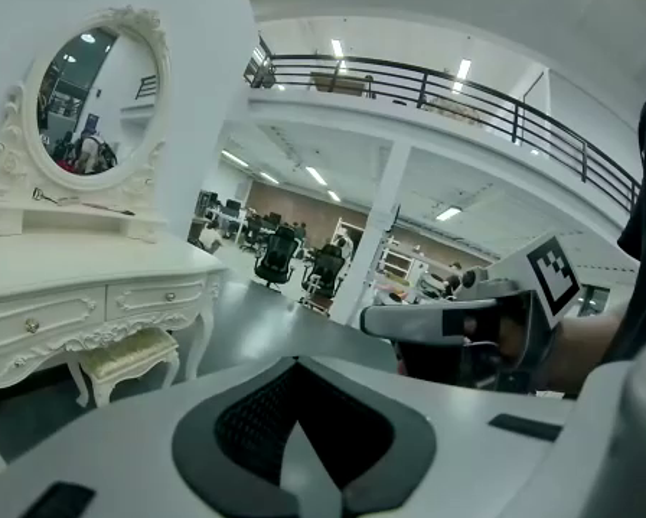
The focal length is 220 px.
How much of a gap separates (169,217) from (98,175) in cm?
40.4

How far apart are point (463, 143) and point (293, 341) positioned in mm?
2994

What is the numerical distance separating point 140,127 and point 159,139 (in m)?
0.095

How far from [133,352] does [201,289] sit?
0.345 metres

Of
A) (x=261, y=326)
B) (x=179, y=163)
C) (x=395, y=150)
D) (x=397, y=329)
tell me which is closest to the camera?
(x=397, y=329)

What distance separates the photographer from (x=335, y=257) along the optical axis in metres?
3.589

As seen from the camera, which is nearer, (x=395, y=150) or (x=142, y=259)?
(x=142, y=259)

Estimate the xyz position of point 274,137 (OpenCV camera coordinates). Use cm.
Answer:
(-92.4, -244.3, 388.6)

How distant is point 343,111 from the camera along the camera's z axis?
2622 mm

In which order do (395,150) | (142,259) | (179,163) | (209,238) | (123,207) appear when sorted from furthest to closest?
(209,238)
(395,150)
(179,163)
(123,207)
(142,259)

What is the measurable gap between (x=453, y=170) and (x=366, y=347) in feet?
9.600

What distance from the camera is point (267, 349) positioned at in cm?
167.3

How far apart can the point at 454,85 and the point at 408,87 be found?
2.275 ft

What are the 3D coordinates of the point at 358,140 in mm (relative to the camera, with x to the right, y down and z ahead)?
(551, -1734, 2940)

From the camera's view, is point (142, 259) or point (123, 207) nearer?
point (142, 259)

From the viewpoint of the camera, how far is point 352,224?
4983 mm

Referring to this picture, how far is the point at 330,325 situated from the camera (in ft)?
8.812

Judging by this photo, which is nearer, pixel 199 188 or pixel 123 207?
pixel 123 207

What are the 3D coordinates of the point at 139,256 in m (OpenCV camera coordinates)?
(-0.587, -0.006, 0.547)

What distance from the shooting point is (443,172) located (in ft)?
10.615

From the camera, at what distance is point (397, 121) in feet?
7.960

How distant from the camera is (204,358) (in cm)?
124.1

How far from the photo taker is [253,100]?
119.33 inches
